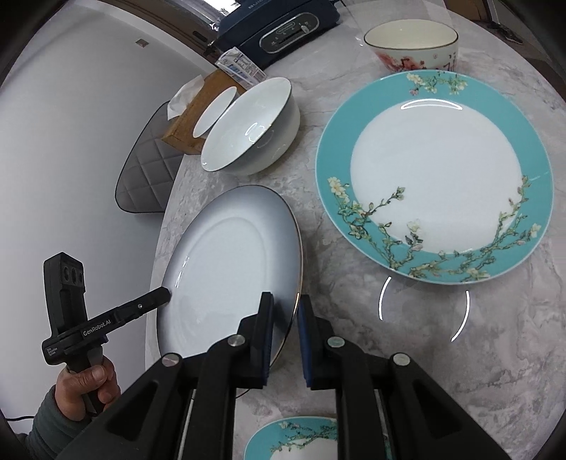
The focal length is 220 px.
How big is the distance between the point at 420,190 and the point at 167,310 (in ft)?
0.893

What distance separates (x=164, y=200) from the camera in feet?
2.442

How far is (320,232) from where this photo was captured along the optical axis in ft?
0.640

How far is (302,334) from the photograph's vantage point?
8.6 cm

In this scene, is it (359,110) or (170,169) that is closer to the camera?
(359,110)

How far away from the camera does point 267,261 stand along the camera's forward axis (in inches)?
5.87

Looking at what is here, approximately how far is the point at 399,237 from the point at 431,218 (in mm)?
32

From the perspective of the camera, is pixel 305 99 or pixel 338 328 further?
pixel 305 99

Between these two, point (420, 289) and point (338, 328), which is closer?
point (420, 289)

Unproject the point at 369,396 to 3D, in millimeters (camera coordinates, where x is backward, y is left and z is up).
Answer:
(-48, -25, -44)

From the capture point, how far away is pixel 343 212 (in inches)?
6.18

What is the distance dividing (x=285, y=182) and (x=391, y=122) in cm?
13.6

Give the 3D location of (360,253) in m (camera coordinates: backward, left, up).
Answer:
(-0.167, -0.062, -0.006)

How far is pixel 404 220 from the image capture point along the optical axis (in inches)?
5.78

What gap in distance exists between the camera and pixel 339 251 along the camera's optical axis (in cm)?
17.9

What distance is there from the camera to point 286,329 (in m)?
0.121

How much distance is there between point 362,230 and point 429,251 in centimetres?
5.2
